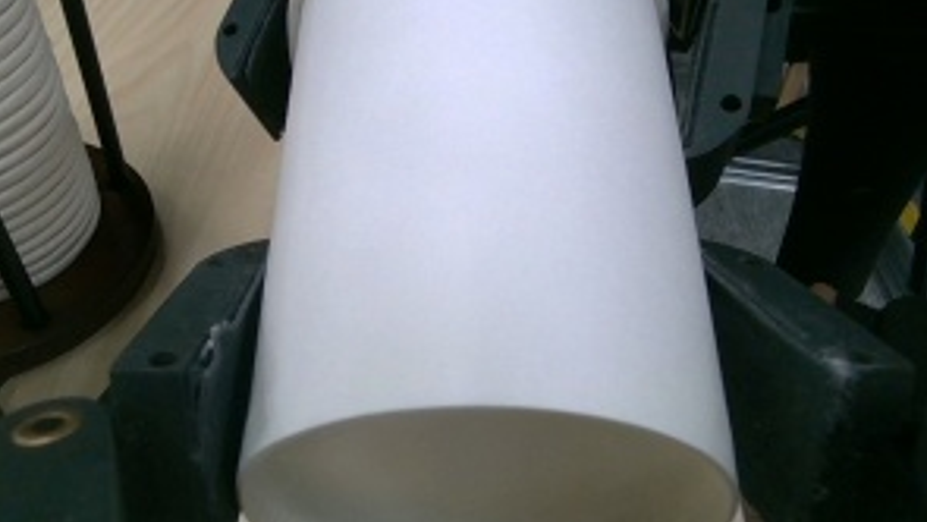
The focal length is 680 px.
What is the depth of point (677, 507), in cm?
7.4
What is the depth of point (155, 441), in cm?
6.6
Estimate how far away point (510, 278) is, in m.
0.062
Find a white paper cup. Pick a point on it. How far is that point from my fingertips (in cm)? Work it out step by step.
Where the fingertips would meet: pixel (470, 290), depth ≈ 11.4 cm
White paper cup: pixel (488, 448), depth ≈ 6.4 cm
Ahead = object depth − fingertip depth = 6.4 − 11.4 = -5.0 cm
Right of the fingertips ≈ -0.2 cm
Down from the fingertips ≈ 1.1 cm
Straight-line distance = √(ahead² + right² + down²) = √((-5.0)² + (-0.2)² + 1.1²) = 5.1 cm
